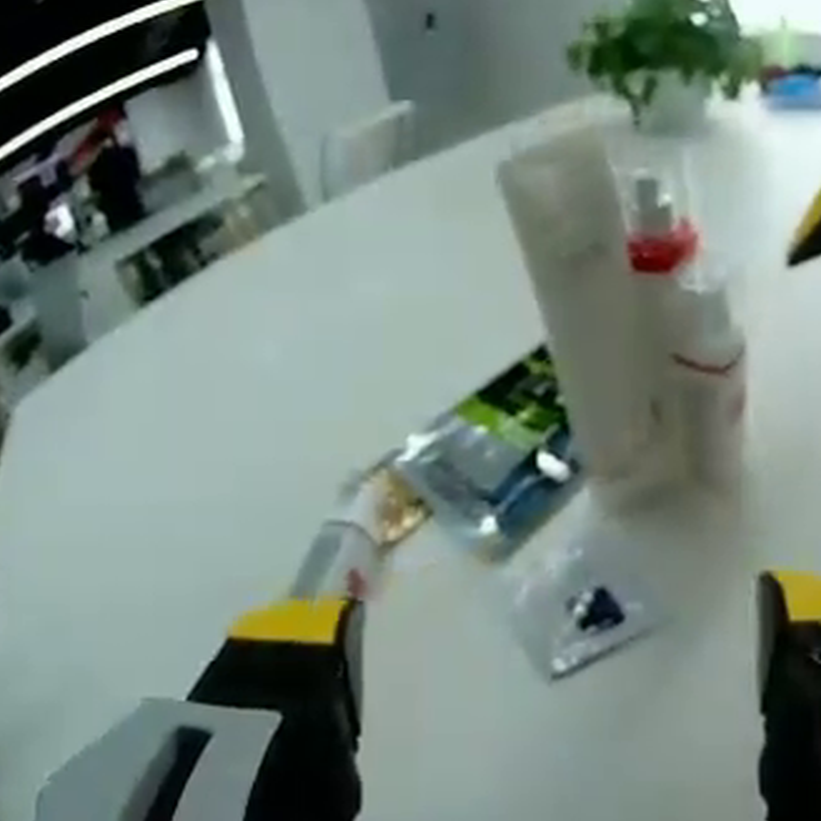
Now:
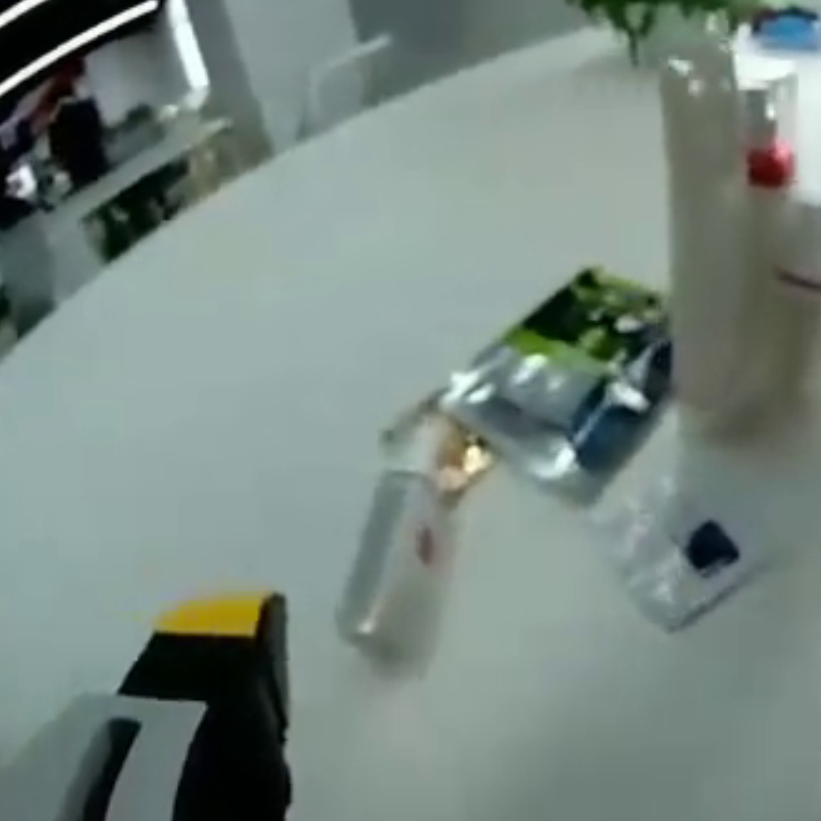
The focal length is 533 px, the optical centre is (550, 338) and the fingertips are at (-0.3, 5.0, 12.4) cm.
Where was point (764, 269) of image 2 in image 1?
[658, 351]
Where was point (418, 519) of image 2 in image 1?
[349, 565]
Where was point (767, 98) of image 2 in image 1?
[659, 187]
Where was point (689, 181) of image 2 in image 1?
[557, 273]
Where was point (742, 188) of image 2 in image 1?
[627, 276]
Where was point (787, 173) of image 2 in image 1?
[679, 259]
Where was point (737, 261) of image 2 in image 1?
[627, 344]
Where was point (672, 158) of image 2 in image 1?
[530, 254]
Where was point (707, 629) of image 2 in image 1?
[584, 684]
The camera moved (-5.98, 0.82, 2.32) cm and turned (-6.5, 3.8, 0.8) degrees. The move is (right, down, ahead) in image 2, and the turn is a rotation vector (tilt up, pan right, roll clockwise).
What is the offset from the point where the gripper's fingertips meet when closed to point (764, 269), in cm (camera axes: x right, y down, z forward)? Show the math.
Same point in image 1: (658, 351)
Lens distortion: too large to triangulate
Depth by eye ~ 22.0 cm
Right of the camera ~ 9.5 cm
Down from the camera ~ -3.1 cm
From the fingertips = (right, down, depth) - fingertips = (9.5, -3.1, 22.0) - (-0.3, 5.0, 12.4) = (9.8, -8.1, 9.6) cm
Would the fingertips close on that exact spot? no
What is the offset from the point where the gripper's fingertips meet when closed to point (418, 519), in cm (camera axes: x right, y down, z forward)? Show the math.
Same point in image 1: (349, 565)
Lens distortion: too large to triangulate
Depth by eye ~ 22.4 cm
Right of the camera ~ -5.9 cm
Down from the camera ~ 8.1 cm
From the fingertips = (right, down, depth) - fingertips = (-5.9, 8.1, 22.4) - (-0.3, 5.0, 12.4) = (-5.6, 3.1, 10.0) cm
Would the fingertips close on that exact spot? no
